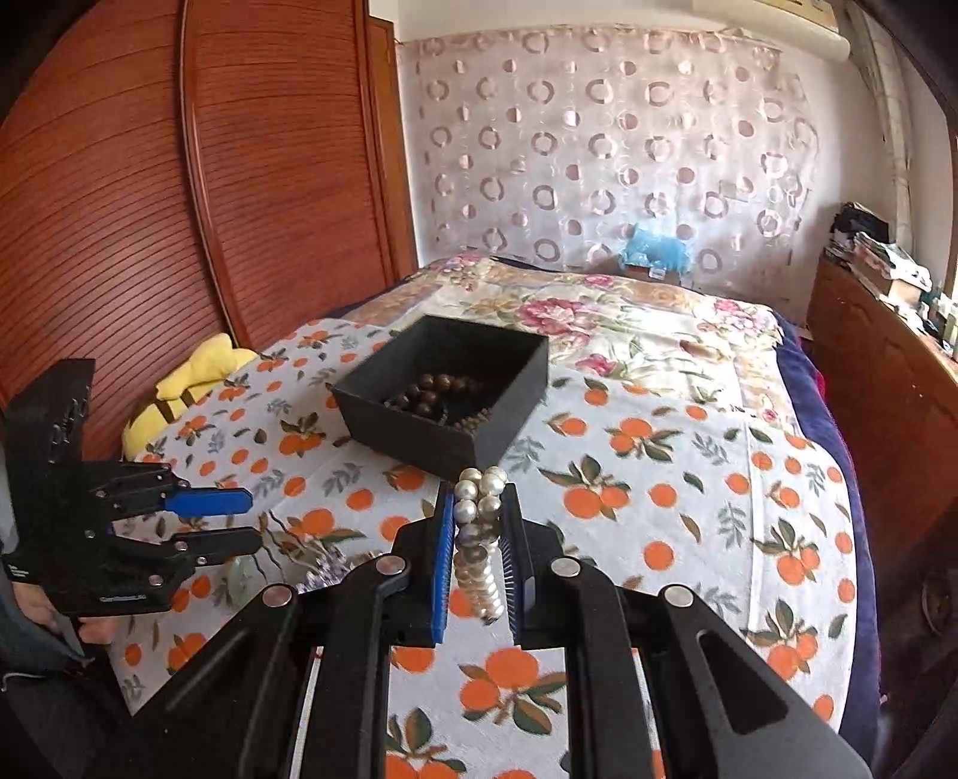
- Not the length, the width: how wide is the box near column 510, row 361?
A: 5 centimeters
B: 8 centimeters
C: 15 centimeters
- C
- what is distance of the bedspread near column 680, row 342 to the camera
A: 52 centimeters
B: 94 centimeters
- B
